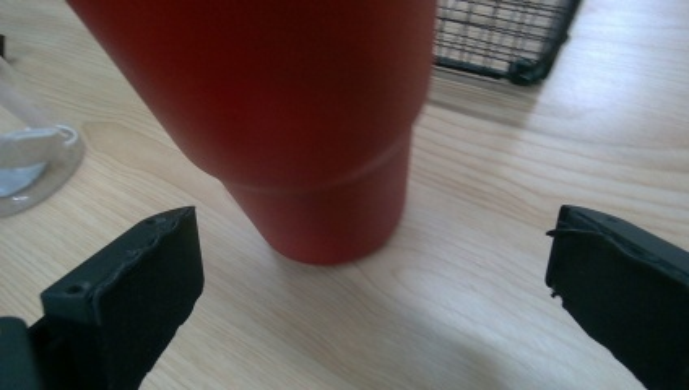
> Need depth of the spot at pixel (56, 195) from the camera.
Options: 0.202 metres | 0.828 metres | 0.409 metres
0.202 metres
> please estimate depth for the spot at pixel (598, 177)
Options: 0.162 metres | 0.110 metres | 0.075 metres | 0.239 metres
0.162 metres
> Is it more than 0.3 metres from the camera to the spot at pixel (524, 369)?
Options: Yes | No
No
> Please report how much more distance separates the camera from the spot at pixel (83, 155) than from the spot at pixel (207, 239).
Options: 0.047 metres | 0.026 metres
0.047 metres
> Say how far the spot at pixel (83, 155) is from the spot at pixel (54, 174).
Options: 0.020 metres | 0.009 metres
0.020 metres
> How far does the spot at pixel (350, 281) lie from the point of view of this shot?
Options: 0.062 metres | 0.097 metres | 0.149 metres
0.149 metres
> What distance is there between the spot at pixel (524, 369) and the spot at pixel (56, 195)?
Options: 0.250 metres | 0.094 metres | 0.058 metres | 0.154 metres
0.250 metres
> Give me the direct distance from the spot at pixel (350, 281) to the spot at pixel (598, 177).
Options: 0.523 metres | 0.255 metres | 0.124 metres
0.124 metres
